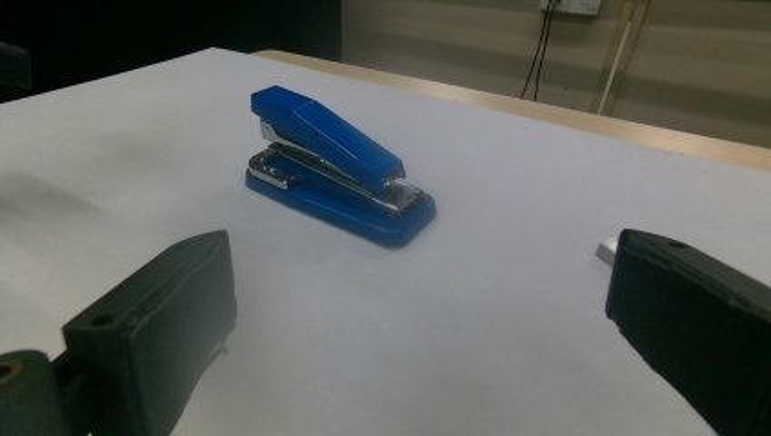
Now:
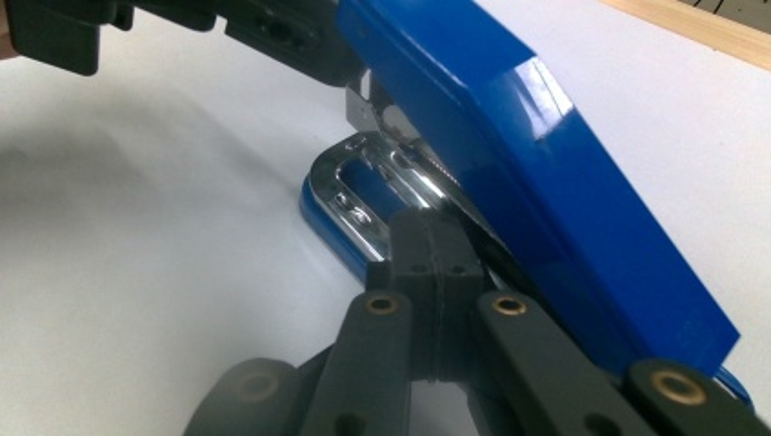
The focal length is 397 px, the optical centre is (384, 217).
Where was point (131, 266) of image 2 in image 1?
[165, 215]
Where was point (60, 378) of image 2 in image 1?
[143, 251]
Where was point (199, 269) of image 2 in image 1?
[199, 211]
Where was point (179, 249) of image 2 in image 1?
[187, 207]
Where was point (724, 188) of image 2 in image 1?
[449, 149]
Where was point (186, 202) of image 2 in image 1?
[187, 192]
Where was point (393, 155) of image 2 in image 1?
[283, 144]
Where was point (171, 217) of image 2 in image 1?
[180, 197]
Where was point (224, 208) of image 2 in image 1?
[207, 190]
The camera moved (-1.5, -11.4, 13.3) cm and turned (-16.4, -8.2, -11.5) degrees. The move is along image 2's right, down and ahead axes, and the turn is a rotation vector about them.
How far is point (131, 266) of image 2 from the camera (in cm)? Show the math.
Match in image 1: (165, 215)
Lens distortion: small
Without the rotation = (165, 215) rotated by (16.4, 8.2, 11.5) degrees = (240, 64)
Shift in y = 64 - 266 = -202 px
Pixels from centre = 64 - 217 = -153 px
Depth = (focal length · move down - pixels from centre · move ahead) / shift = (397 · (-11.4) - (-153) · 13.3) / (-202) = (-4525.8 - (-2034.9)) / (-202) = -2490.9 / (-202) = 12.3 cm
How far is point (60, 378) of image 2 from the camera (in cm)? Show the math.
Match in image 1: (143, 251)
Lens distortion: small
Without the rotation = (143, 251) rotated by (16.4, 8.2, 11.5) degrees = (218, 97)
Shift in y = 97 - 378 = -281 px
Pixels from centre = 97 - 217 = -120 px
Depth = (focal length · move down - pixels from centre · move ahead) / shift = (397 · (-11.4) - (-120) · 13.3) / (-281) = (-4525.8 - (-1596)) / (-281) = -2929.8 / (-281) = 10.4 cm
